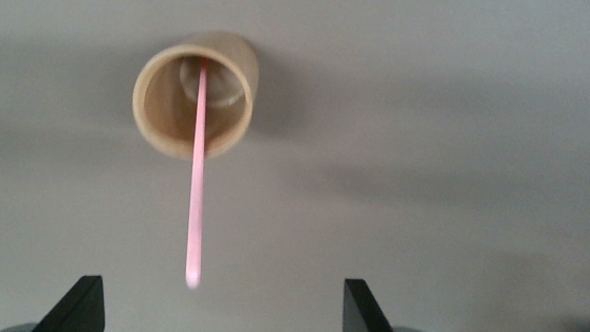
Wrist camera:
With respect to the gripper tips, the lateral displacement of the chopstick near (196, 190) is 25 millimeters left.
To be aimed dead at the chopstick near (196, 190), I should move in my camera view up.
